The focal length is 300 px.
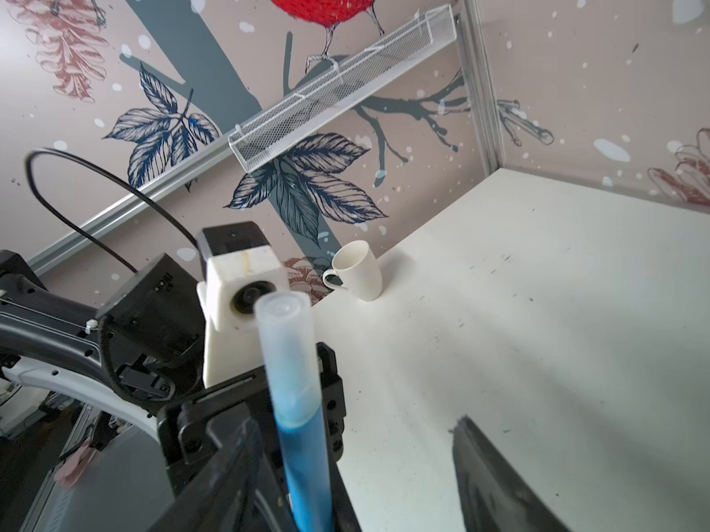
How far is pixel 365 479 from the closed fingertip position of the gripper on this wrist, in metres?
0.364

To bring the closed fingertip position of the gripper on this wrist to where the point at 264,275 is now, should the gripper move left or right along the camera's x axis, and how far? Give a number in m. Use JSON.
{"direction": "left", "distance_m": 0.041}

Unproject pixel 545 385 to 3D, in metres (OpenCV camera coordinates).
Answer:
(0.237, 0.138, 0.373)

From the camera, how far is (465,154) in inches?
30.55

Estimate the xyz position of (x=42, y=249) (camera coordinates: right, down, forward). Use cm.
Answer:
(-55.4, -2.8, 53.0)

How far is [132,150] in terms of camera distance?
52.9cm

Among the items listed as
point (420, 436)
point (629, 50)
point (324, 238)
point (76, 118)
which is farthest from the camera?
point (324, 238)

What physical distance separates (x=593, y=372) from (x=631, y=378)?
0.110ft

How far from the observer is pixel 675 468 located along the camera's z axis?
0.908 feet

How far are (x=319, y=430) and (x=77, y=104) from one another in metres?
0.649

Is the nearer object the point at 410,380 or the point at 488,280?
the point at 410,380

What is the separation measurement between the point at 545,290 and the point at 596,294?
6.1 cm

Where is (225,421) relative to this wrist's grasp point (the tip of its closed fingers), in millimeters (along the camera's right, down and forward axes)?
(-64, 21, 51)

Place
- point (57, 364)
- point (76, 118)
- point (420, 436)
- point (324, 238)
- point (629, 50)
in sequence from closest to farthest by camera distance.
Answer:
point (57, 364)
point (420, 436)
point (629, 50)
point (76, 118)
point (324, 238)

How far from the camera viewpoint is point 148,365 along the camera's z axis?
9.35 inches

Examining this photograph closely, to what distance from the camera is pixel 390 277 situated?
651 millimetres

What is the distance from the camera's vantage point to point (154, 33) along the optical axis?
1.571ft

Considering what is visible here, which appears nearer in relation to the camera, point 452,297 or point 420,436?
point 420,436

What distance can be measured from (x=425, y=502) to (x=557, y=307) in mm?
304

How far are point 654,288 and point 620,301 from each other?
0.043 metres

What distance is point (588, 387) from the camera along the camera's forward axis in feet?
1.150

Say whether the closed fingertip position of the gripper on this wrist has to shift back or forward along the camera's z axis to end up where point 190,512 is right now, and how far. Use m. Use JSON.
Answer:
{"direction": "back", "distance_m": 0.034}

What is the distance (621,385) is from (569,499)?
5.28 inches

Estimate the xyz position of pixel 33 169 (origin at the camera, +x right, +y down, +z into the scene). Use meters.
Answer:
(-0.529, -0.148, 0.489)

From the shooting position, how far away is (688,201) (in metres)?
0.477

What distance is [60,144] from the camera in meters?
0.490
